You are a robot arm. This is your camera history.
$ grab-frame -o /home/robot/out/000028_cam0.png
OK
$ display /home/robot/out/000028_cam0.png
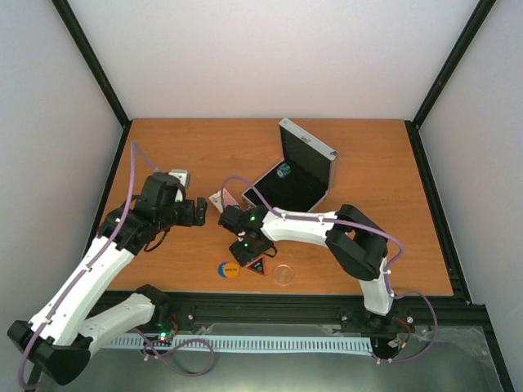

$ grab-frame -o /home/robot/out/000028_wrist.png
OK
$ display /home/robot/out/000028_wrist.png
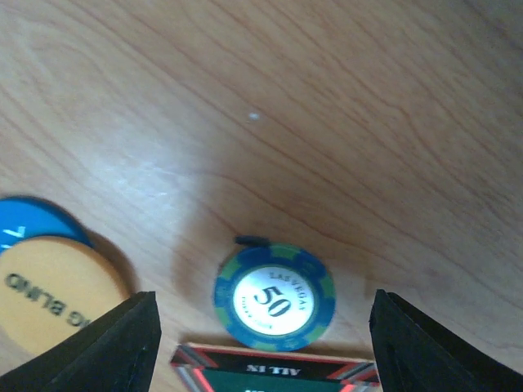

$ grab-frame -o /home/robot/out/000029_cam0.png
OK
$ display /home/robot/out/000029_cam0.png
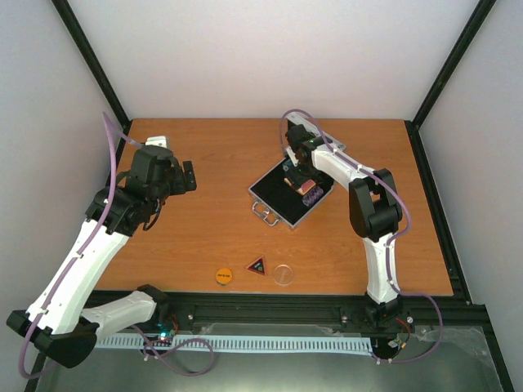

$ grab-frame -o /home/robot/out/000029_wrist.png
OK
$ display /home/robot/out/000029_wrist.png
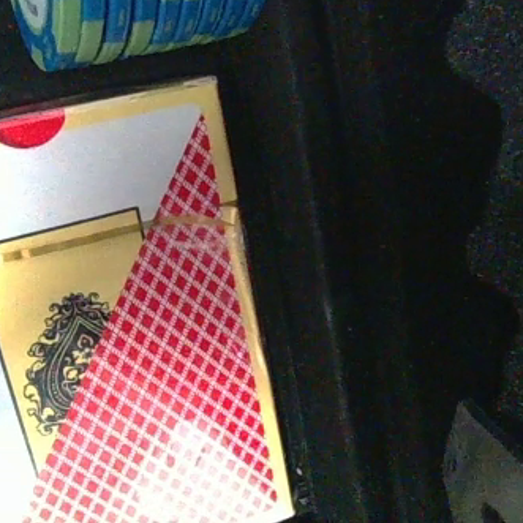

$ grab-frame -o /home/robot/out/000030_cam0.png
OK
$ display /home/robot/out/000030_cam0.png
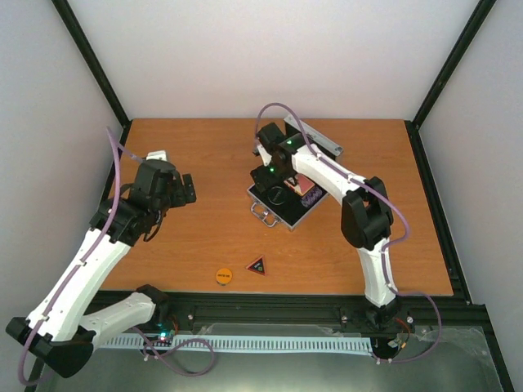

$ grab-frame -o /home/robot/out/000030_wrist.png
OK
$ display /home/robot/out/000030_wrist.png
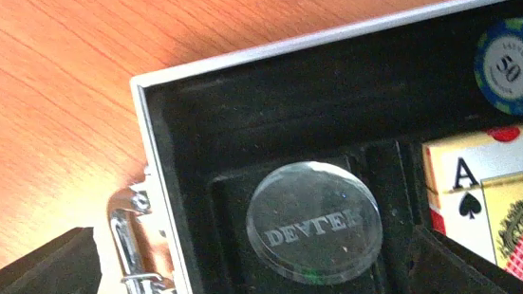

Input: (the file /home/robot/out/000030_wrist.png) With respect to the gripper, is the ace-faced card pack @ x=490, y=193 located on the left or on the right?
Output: Hmm, right.
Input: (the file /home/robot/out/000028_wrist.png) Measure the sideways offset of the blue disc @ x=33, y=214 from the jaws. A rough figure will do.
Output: Something like 3 inches left.
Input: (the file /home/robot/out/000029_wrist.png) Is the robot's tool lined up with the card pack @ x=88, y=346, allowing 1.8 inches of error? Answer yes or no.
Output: Yes.
